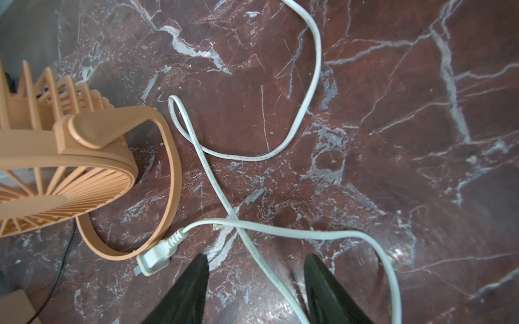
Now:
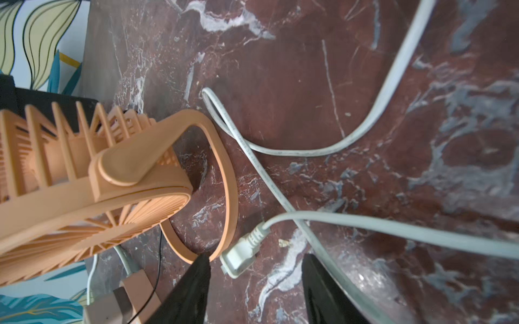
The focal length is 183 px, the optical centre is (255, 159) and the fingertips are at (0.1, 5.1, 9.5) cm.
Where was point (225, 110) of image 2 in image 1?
[186, 115]
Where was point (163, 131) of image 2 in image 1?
[128, 115]
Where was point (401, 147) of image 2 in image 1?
[297, 156]
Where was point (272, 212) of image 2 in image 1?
[211, 201]
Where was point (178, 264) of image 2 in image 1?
[90, 269]
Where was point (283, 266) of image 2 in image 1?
[214, 247]
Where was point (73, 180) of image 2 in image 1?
[38, 130]
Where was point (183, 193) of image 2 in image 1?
[131, 175]
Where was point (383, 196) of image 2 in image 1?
[286, 186]
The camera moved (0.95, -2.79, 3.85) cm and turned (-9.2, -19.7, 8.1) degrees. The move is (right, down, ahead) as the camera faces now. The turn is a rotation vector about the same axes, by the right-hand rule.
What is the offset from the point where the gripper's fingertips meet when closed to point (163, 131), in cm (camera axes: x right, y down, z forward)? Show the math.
Match in image 1: (128, 115)
Lens distortion: small
Corrected for the turn = (128, 115) rotated by (9.2, 19.7, -8.1) degrees = (197, 104)
Parallax in x = 197 − 163 = 34 px
Pixels from centre = 197 − 255 = -58 px
Depth = (focal length × move right − pixels from centre × move ahead) ÷ parallax = (183 × 0.95 − (-58) × 3.85) ÷ 34 = (173.85 − (-223.3)) ÷ 34 = 397.15 ÷ 34 = 11.7 cm
Right of the camera = (x − centre x) × depth ÷ focal length = (163 − 255) × 11.7 ÷ 183 = -5.9 cm
Down from the camera = (y − centre y) × depth ÷ focal length = (131 − 159) × 11.7 ÷ 183 = -1.8 cm
From the fingertips = (right, down, depth) − fingertips = (-5.9, -1.8, 11.7) − (0.1, 5.1, 9.5) = (-6.0, -6.9, 2.2) cm
Would closing now pinch that exact spot? no
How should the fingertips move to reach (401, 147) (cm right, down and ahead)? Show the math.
Match in image 1: (297, 156)
Lens distortion: small
Corrected for the turn = (297, 156) rotated by (9.2, 19.7, -8.1) degrees = (370, 111)
Parallax in y = 111 − 147 = -36 px
Pixels from centre = 111 − 159 = -48 px
Depth = (focal length × move down − pixels from centre × move ahead) ÷ parallax = (183 × (-2.79) − (-48) × 3.85) ÷ (-36) = (-510.57 − (-184.8)) ÷ (-36) = -325.77 ÷ (-36) = 9.0 cm
Right of the camera = (x − centre x) × depth ÷ focal length = (401 − 255) × 9.0 ÷ 183 = 7.2 cm
Down from the camera = (y − centre y) × depth ÷ focal length = (147 − 159) × 9.0 ÷ 183 = -0.6 cm
From the fingertips = (right, down, depth) − fingertips = (7.2, -0.6, 9.0) − (0.1, 5.1, 9.5) = (7.1, -5.7, -0.5) cm
Would closing now pinch that exact spot? no
